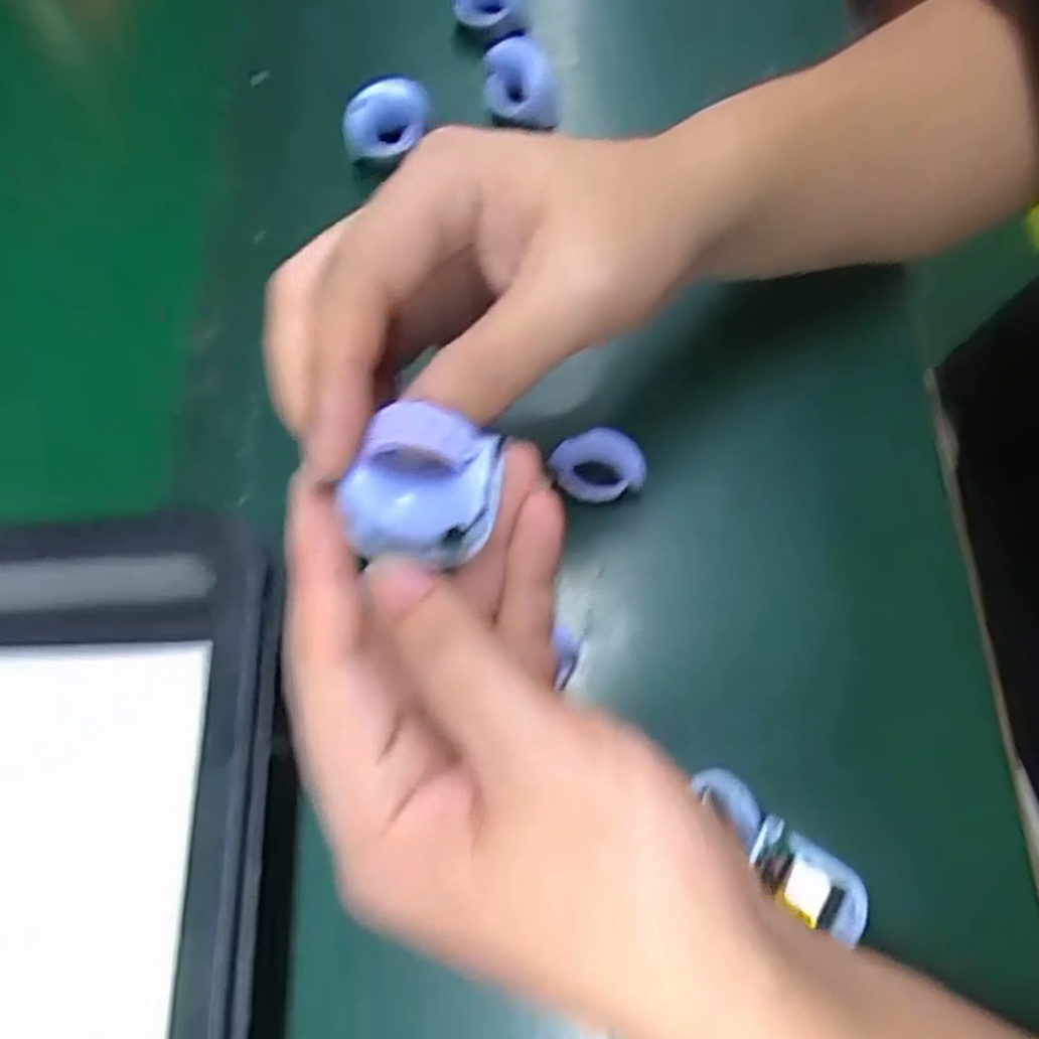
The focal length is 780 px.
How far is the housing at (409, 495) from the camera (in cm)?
20.1
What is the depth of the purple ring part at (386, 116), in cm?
37.4
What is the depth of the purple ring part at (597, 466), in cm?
31.7
